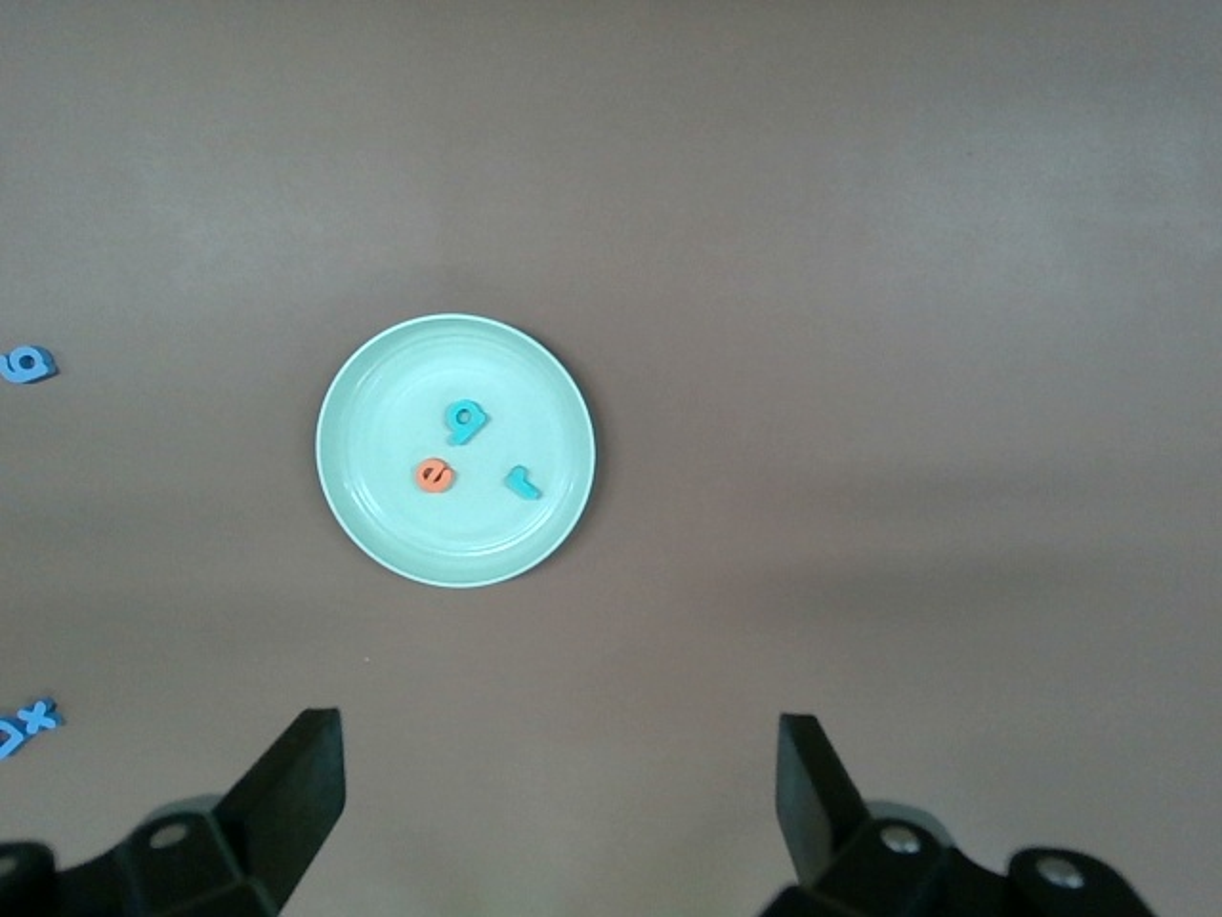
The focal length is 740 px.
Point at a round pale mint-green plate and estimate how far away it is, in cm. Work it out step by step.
Location: (478, 533)
Edge pixels: (317, 451), (594, 451)
Apparent size = 594 - 317 = 277 px
Physical size: about 19.8 cm
Distance = focal length * physical size / apparent size = 740 * 19.8 / 277 = 52.9 cm
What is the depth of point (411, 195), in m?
0.52
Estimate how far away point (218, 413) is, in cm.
54.6
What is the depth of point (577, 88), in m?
0.51
